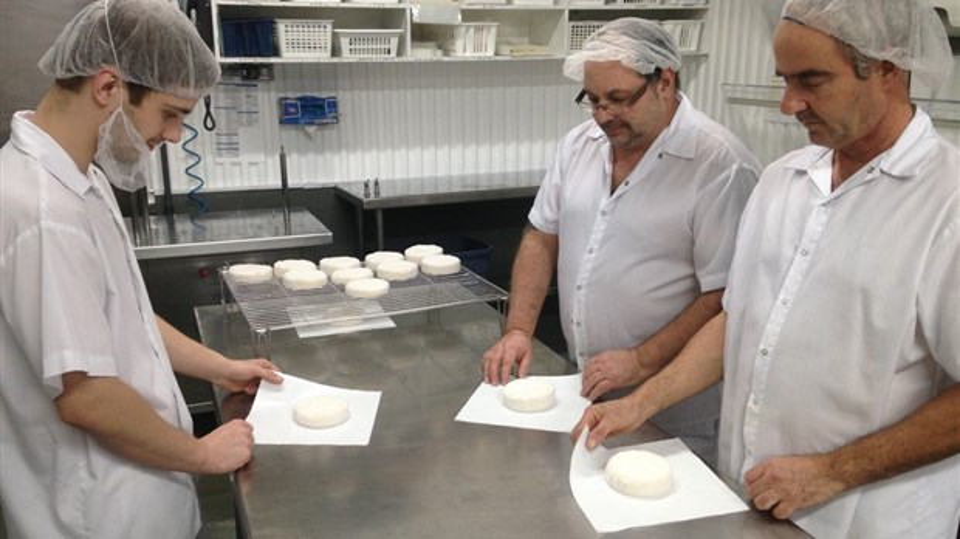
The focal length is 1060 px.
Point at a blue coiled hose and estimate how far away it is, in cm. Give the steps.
Location: (192, 174)
Edge pixels: (189, 124), (200, 225)
Apparent size = √((200 − 189)² + (225 − 124)²) = 102 px
Actual size ≈ 39.8 cm
Depth = focal length × actual size ÷ apparent size = 1060 × 39.8 ÷ 102 = 413.6 cm
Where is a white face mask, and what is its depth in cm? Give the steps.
Location: (123, 152)
Edge pixels: (112, 113), (133, 189)
Apparent size = √((133 − 112)² + (189 − 113)²) = 79 px
Actual size ≈ 14.5 cm
Depth = focal length × actual size ÷ apparent size = 1060 × 14.5 ÷ 79 = 194.6 cm
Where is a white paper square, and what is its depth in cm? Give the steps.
Location: (644, 510)
Edge pixels: (570, 484), (745, 504)
Apparent size = √((745 − 570)² + (504 − 484)²) = 176 px
Actual size ≈ 31.6 cm
Depth = focal length × actual size ÷ apparent size = 1060 × 31.6 ÷ 176 = 190.3 cm
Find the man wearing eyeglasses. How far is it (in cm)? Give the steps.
Location: (632, 226)
Edge pixels: (617, 387), (651, 22)
Apparent size = √((651 − 617)² + (387 − 22)²) = 367 px
Actual size ≈ 86.2 cm
Depth = focal length × actual size ÷ apparent size = 1060 × 86.2 ÷ 367 = 249.0 cm
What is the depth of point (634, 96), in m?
2.42
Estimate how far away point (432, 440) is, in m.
2.11
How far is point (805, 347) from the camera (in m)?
1.97
